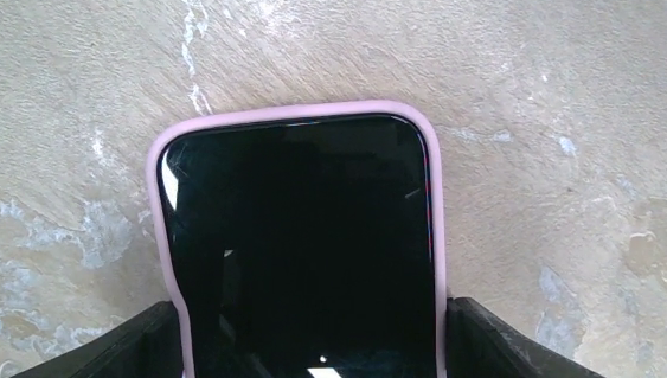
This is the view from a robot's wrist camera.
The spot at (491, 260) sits 15 cm from the camera.
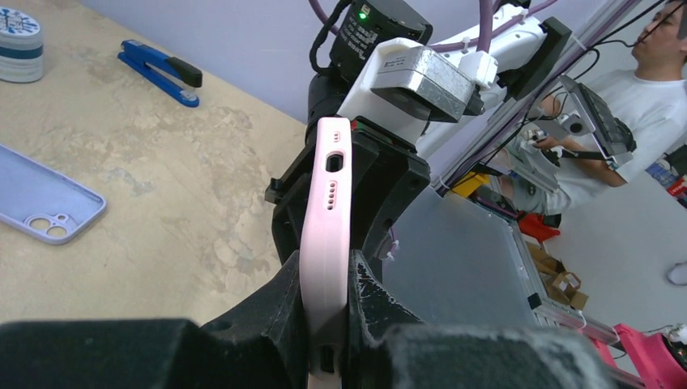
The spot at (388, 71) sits 19 cm from the camera.
